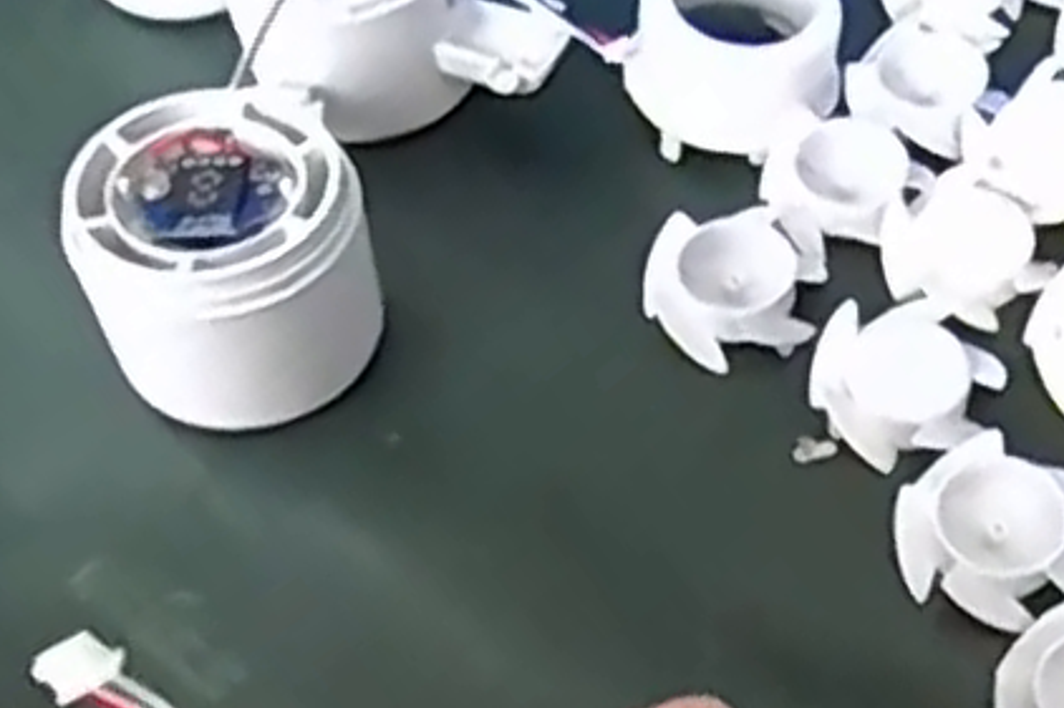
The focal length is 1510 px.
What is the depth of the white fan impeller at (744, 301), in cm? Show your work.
Edge pixels: (642, 274), (825, 274)
Physical size ≈ 4.2 cm
Apparent size = 825 − 642 = 183 px
Depth = focal length × physical size ÷ apparent size = 1510 × 4.2 ÷ 183 = 34.7 cm
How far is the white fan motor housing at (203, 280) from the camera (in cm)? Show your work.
Edge pixels: (220, 87), (220, 432)
Physical size ≈ 7.6 cm
Apparent size = 432 − 87 = 345 px
Depth = focal length × physical size ÷ apparent size = 1510 × 7.6 ÷ 345 = 33.3 cm
